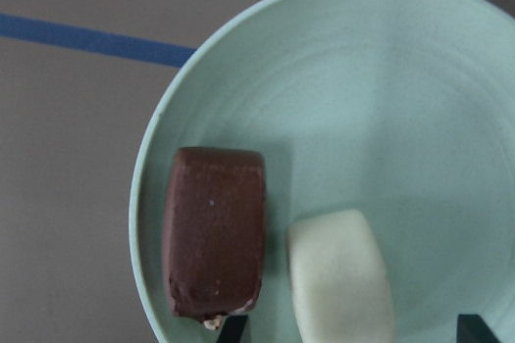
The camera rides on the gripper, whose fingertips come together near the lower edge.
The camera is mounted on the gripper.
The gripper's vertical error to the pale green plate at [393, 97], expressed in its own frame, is 9 centimeters up.
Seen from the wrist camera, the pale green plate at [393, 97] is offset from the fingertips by 2 centimeters to the right.
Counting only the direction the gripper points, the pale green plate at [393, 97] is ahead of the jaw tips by 5 centimeters.
